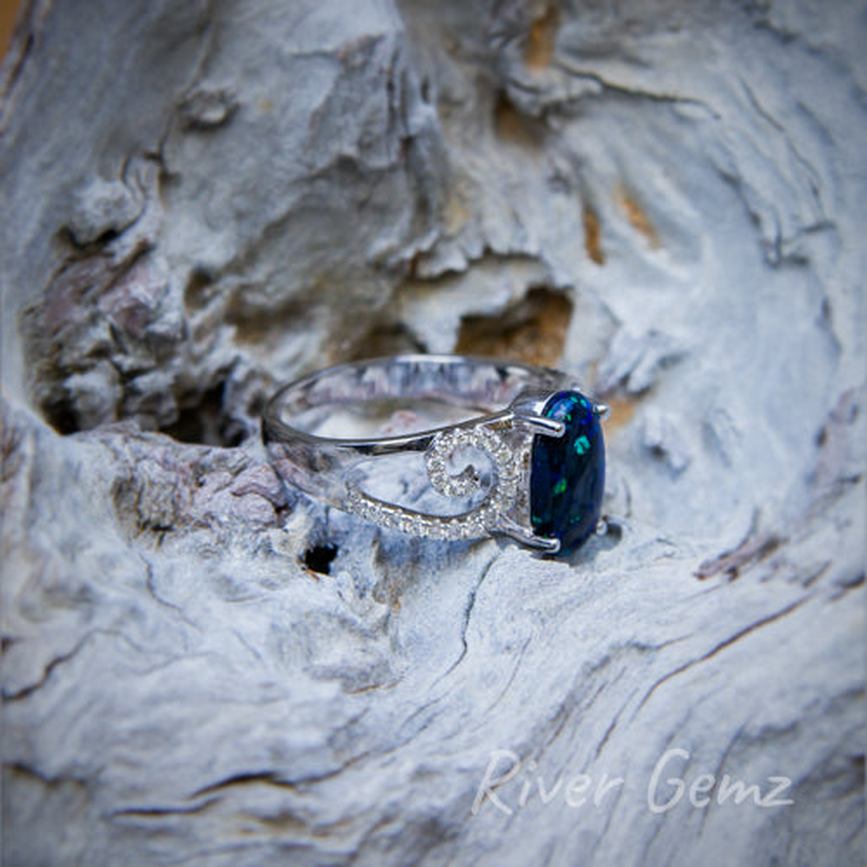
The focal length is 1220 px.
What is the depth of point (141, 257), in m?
0.084
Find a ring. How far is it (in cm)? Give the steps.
Pixel: (460, 460)
Edges: (262, 422), (602, 470)
Size in pixels = √((602 - 262)² + (470 - 422)²) = 343 px
True size ≈ 2.1 cm
Distance = focal length × true size / size in pixels = 1220 × 2.1 / 343 = 7.5 cm
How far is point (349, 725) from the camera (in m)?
0.063
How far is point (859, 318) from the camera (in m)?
0.076
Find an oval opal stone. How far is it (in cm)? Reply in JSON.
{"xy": [567, 474], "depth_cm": 7.5}
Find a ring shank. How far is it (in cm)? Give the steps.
Pixel: (373, 387)
Edges: (269, 446), (560, 373)
Size in pixels = √((560 - 269)² + (446 - 373)²) = 300 px
True size ≈ 2.4 cm
Distance = focal length × true size / size in pixels = 1220 × 2.4 / 300 = 9.8 cm
